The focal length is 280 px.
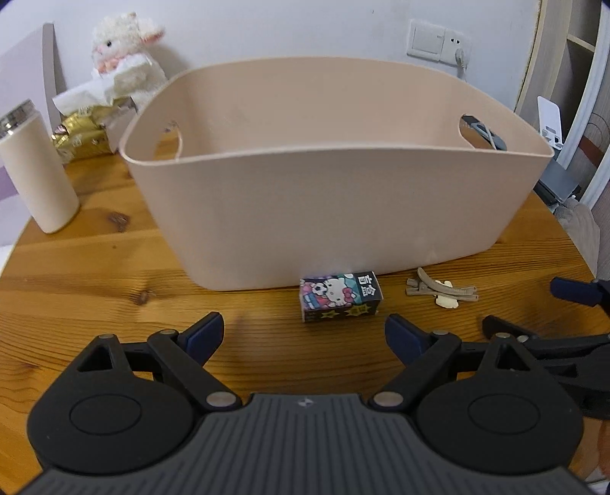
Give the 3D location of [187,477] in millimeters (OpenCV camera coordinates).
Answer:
(-21, 40, 35)

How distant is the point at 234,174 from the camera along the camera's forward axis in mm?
112

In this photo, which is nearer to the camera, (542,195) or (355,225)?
(355,225)

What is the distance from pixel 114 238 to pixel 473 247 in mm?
332

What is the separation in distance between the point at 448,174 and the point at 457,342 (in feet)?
0.28

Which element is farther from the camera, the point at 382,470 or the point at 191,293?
the point at 191,293

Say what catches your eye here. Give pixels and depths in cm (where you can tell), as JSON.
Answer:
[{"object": "wooden table", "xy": [95, 289], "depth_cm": 19.8}, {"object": "large beige plastic basket", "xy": [343, 213], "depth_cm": 14.1}, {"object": "cream tumbler", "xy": [36, 171]}, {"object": "white plush toy", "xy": [126, 50], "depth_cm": 32.7}, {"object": "small cartoon-printed box", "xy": [339, 297], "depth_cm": 17.7}]

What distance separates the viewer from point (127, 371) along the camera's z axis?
0.07 meters

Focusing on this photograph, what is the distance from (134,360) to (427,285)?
7.71 inches

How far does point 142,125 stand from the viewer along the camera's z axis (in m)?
0.15

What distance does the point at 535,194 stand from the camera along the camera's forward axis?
0.32 meters

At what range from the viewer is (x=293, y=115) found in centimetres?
29.1

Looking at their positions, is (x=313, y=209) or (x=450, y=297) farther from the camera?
(x=450, y=297)

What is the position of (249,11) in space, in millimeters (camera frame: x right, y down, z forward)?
(-112, -463, 402)

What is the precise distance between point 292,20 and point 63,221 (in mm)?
529

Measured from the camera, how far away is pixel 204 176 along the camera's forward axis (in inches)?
4.35

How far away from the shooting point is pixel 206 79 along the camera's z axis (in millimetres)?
235

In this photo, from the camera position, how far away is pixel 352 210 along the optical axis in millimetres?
140
